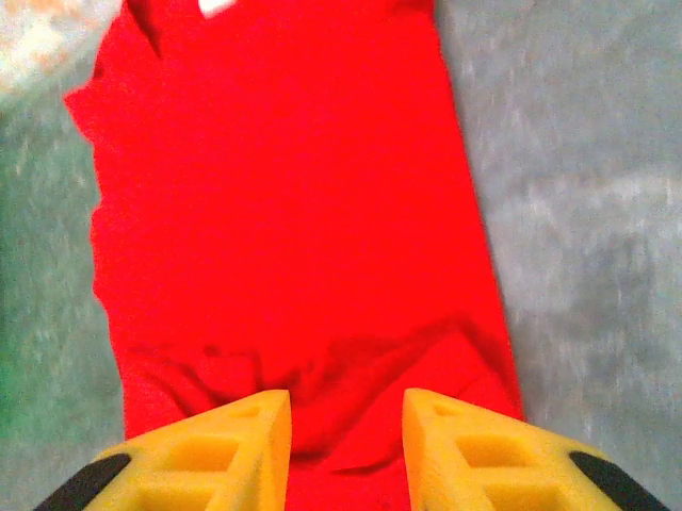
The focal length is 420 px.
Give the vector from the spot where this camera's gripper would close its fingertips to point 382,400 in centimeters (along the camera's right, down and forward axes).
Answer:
(1.6, 3.1, 9.2)

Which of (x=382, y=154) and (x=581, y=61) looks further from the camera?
(x=382, y=154)

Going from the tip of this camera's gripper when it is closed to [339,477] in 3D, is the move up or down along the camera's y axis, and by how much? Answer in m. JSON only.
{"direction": "down", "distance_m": 0.070}

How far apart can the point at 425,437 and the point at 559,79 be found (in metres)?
0.147

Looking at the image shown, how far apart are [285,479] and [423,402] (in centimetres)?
3.4

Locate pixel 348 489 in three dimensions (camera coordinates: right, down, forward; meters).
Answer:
(0.002, 0.110, 0.191)

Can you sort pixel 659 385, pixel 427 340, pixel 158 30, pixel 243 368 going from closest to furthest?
pixel 659 385, pixel 427 340, pixel 243 368, pixel 158 30

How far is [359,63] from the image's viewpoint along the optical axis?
19.7cm

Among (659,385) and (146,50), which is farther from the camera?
(146,50)

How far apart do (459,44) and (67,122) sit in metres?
0.331

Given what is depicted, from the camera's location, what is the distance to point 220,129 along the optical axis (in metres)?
0.249

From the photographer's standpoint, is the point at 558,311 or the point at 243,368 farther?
the point at 243,368

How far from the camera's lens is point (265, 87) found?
229 mm

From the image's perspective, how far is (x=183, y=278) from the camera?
256 mm

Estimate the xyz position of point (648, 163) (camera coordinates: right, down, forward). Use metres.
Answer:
(0.105, -0.031, 0.142)

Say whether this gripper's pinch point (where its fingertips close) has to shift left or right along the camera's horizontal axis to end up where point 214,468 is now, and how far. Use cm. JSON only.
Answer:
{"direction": "left", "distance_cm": 2.3}

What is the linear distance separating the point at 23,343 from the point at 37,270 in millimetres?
70

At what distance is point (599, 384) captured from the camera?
0.148 metres

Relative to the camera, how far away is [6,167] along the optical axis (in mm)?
405

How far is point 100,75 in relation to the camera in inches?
11.68

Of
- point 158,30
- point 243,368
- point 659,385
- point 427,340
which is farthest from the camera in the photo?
point 158,30

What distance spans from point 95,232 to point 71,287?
66 mm

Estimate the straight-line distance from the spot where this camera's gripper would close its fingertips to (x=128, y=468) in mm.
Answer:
46

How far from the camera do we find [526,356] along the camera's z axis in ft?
0.526

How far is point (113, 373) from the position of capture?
0.987ft

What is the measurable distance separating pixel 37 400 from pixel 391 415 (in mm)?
341

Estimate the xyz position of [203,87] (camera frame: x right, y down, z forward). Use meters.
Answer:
(-0.088, -0.101, 0.255)
